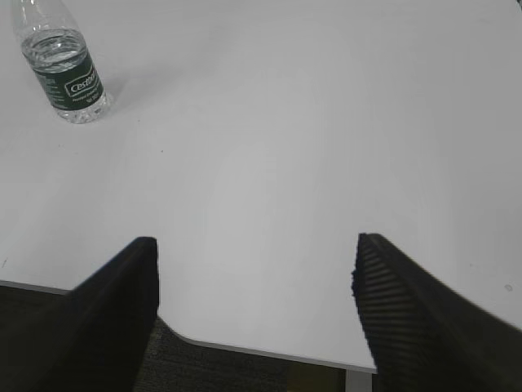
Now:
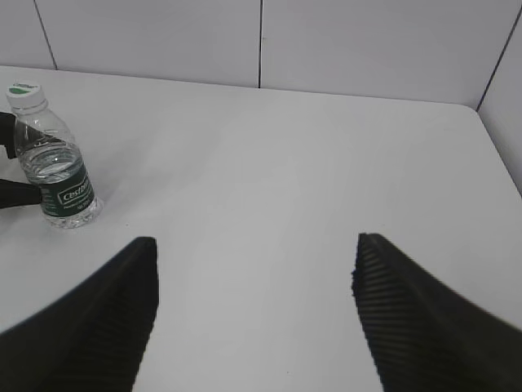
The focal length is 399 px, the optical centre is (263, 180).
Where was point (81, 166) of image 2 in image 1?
[86, 55]
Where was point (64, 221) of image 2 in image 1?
[73, 115]
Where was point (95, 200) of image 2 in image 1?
[104, 95]
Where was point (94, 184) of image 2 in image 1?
[101, 77]
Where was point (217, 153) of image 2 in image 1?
[230, 47]
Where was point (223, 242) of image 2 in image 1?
[237, 140]
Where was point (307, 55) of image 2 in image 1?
out of view
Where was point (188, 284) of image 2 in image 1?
[202, 181]
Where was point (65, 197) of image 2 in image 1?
[73, 88]
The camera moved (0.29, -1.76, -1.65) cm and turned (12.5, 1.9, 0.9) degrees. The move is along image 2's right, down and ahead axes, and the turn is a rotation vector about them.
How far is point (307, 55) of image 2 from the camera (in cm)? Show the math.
In image 1: out of view, so can't triangulate
Depth ≈ 70.7 cm
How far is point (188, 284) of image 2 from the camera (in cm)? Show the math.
In image 1: (202, 181)
Lens distortion: small
Without the rotation = (202, 181) rotated by (-12.5, -1.9, -0.9) degrees = (187, 271)
Disparity in y = 271 - 284 = -13 px
Pixels from centre = 271 - 180 = 91 px
Depth = (focal length × move down - pixels from centre × move ahead) / disparity = (399 × (-1.76) - 91 × (-1.65)) / (-13) = (-702.24 - (-150.15)) / (-13) = -552.09 / (-13) = 42.5 cm
